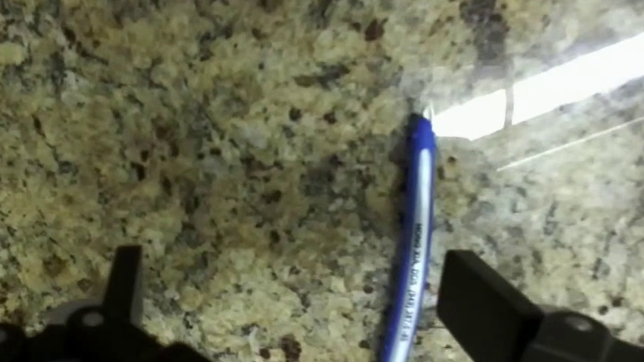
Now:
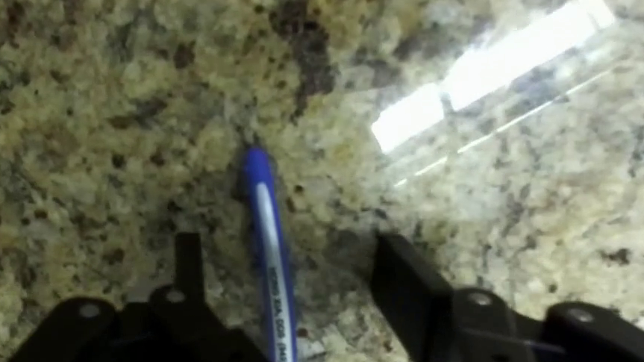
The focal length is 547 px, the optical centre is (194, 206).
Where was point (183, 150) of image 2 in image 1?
[355, 112]
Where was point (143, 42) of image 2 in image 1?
[341, 13]
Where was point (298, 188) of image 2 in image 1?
[451, 159]
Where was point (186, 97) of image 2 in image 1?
[369, 66]
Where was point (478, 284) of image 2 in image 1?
[596, 267]
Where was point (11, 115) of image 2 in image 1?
[209, 62]
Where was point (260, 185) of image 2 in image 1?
[423, 152]
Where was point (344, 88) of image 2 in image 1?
[513, 77]
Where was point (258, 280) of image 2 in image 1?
[398, 234]
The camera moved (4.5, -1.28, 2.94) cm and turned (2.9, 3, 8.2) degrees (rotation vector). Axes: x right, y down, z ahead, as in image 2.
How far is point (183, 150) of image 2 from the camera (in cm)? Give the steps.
Same point in image 1: (355, 112)
Lens distortion: small
With the camera's turn undone = (355, 112) rotated by (-2.9, -3, -8.2) degrees = (311, 122)
Parallax in x = 311 − 183 = 128 px
Pixels from centre = 311 − 194 = 117 px
Depth = (focal length × move right − pixels from centre × move ahead) ÷ parallax = (547 × 4.5 − 117 × 2.94) ÷ 128 = (2461.5 − 343.98) ÷ 128 = 2117.52 ÷ 128 = 16.5 cm
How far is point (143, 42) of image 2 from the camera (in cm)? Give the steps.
Same point in image 1: (341, 13)
Lens distortion: small
With the camera's turn undone = (341, 13) rotated by (-2.9, -3, -8.2) degrees = (282, 29)
Parallax in x = 282 − 143 = 139 px
Pixels from centre = 282 − 194 = 88 px
Depth = (focal length × move right − pixels from centre × move ahead) ÷ parallax = (547 × 4.5 − 88 × 2.94) ÷ 139 = (2461.5 − 258.72) ÷ 139 = 2202.78 ÷ 139 = 15.8 cm
